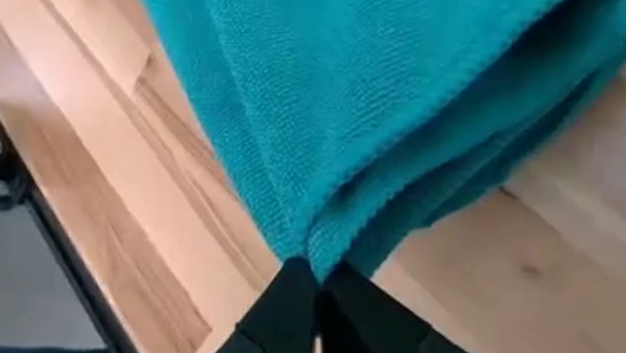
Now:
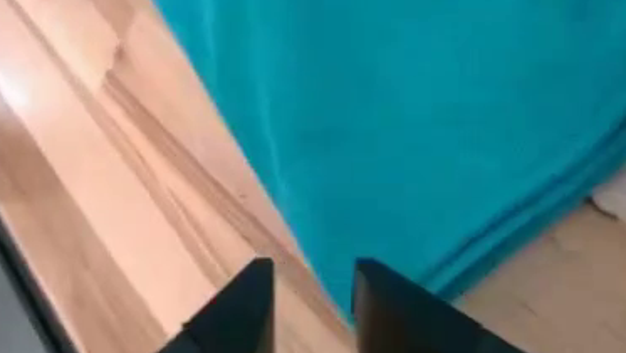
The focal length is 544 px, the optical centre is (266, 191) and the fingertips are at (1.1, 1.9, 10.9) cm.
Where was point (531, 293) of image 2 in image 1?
[455, 251]
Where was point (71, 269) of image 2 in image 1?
[109, 244]
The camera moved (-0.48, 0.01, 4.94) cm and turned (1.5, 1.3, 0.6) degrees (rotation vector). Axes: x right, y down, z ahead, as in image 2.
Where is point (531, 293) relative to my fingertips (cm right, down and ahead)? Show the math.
In image 1: (455, 251)
Lens distortion: small
Without the rotation = (455, 251) rotated by (-1.5, -1.3, -0.6) degrees = (443, 263)
Parallax in x = 443 - 531 = -88 px
Pixels from centre = 443 - 266 = 177 px
Depth = (focal length × move right - pixels from centre × move ahead) / parallax = (544 × (-0.48) - 177 × 4.94) / (-88) = (-261.12 - 874.38) / (-88) = -1135.5 / (-88) = 12.9 cm
Right of the camera = (x - centre x) × depth / focal length = (531 - 266) × 12.9 / 544 = 6.3 cm
Down from the camera = (y - centre y) × depth / focal length = (293 - 191) × 12.9 / 544 = 2.4 cm
From the fingertips = (right, down, depth) - fingertips = (6.3, 2.4, 12.9) - (1.1, 1.9, 10.9) = (5.2, 0.5, 2.0) cm
Between the fingers? no
